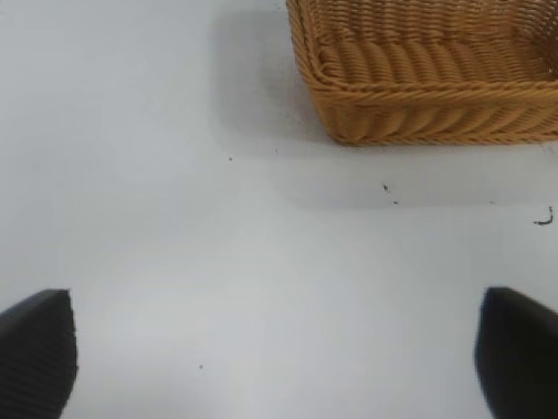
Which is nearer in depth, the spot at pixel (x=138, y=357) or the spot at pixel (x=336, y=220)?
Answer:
the spot at pixel (x=138, y=357)
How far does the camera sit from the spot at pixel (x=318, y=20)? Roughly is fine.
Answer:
481 mm
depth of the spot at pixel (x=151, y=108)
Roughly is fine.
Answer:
445 mm
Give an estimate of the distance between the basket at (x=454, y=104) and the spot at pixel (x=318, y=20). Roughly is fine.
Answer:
167 mm
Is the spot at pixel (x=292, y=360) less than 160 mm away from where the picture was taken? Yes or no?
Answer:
no
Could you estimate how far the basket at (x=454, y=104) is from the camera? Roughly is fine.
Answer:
367 mm
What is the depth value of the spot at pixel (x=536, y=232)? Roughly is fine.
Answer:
394 mm
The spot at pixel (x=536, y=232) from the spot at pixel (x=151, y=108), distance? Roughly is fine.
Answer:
296 mm
